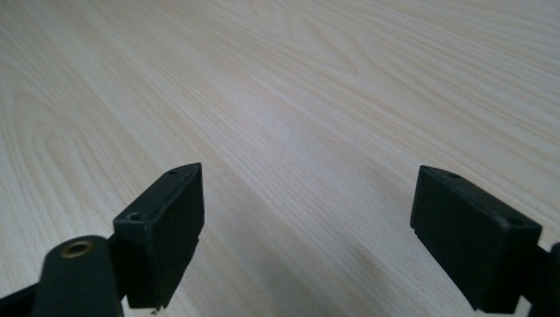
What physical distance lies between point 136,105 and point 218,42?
0.073 metres

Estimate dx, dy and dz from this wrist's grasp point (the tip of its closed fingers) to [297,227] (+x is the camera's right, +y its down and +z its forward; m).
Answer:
(0.000, 0.026, 0.021)

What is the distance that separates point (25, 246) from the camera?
0.435ft

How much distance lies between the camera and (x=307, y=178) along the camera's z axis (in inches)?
5.76

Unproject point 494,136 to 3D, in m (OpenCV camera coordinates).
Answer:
(0.118, -0.012, 0.156)

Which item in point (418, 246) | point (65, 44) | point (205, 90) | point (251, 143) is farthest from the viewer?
point (65, 44)

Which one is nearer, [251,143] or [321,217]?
[321,217]

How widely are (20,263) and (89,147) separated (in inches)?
2.50

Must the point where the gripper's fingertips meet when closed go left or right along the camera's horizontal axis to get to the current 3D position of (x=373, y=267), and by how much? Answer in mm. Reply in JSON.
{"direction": "right", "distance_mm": 31}

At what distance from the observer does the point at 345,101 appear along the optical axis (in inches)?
6.81

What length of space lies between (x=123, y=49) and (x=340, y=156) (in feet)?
0.568

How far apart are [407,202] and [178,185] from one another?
10.7 centimetres

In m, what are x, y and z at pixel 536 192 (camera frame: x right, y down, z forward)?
(0.125, 0.016, 0.138)

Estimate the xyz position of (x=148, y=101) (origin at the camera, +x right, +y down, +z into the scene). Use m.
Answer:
(-0.082, -0.036, 0.179)

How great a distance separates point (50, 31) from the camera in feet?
0.727

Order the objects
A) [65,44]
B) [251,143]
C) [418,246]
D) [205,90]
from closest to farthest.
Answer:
[418,246] → [251,143] → [205,90] → [65,44]

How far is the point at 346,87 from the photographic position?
0.587ft

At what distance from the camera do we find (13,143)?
165mm

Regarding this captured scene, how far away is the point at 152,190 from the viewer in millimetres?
76

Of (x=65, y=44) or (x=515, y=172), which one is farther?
(x=65, y=44)

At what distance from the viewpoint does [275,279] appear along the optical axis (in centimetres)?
12.2

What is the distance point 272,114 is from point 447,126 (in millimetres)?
99

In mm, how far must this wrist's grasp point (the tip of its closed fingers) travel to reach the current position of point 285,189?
33

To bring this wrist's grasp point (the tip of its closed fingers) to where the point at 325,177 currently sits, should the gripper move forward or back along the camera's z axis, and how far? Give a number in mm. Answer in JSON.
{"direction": "forward", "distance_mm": 34}

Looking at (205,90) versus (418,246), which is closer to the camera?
(418,246)

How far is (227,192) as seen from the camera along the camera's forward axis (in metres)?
0.144

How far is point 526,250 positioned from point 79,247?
98mm
